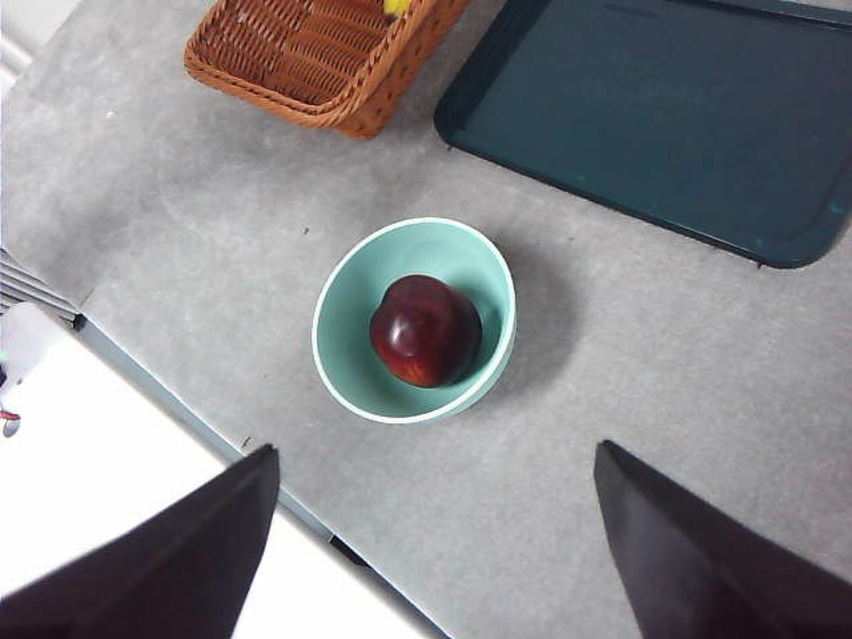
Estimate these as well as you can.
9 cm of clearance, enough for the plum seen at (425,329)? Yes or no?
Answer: yes
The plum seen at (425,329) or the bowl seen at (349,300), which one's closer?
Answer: the plum
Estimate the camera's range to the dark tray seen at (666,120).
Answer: 37.0 cm
